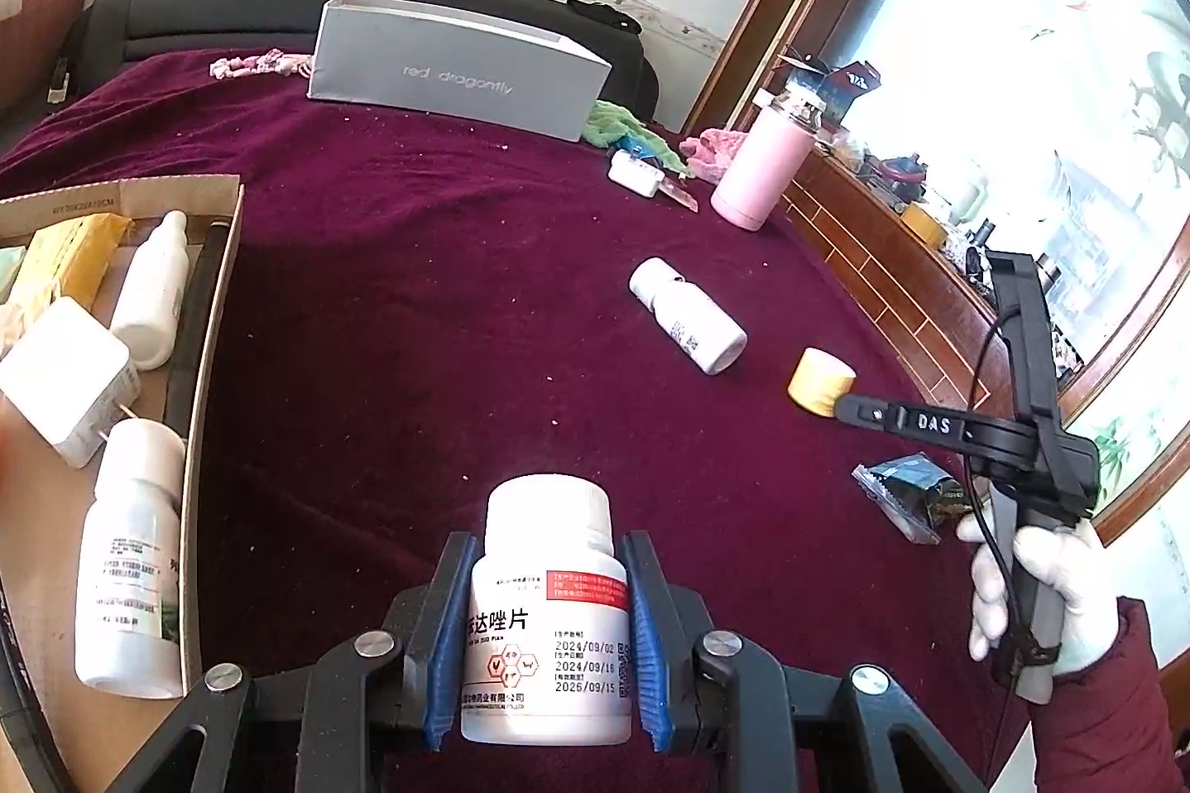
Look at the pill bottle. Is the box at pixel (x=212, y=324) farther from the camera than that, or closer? Farther
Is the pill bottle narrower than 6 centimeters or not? Yes
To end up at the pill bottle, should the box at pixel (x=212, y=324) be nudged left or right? Right
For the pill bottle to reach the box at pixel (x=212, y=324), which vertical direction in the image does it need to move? Up
